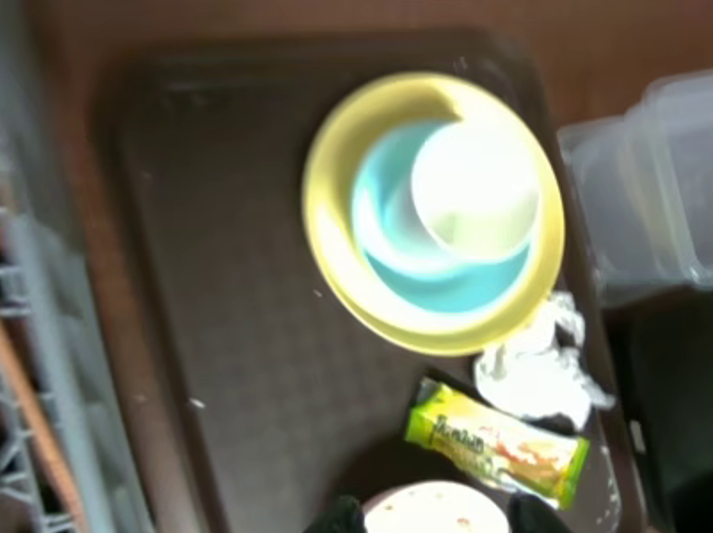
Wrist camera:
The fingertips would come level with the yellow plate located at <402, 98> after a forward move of 33.0 centimetres.
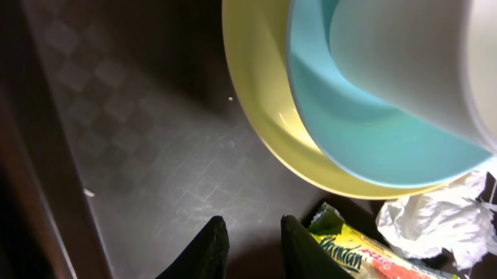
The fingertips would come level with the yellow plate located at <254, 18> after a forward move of 5.5 centimetres.
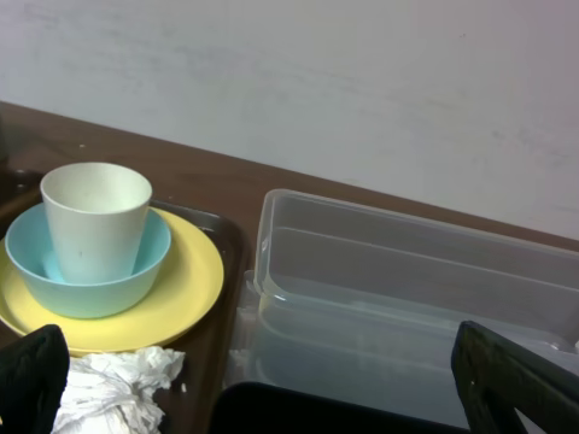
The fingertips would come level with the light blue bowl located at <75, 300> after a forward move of 15.3 centimetres.
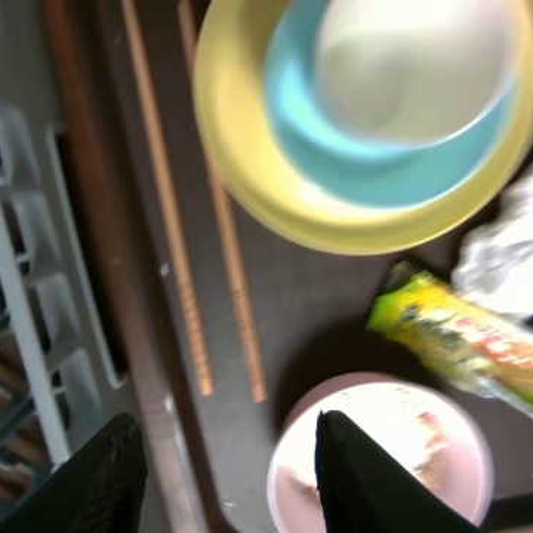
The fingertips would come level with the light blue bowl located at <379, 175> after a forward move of 19.0 centimetres.
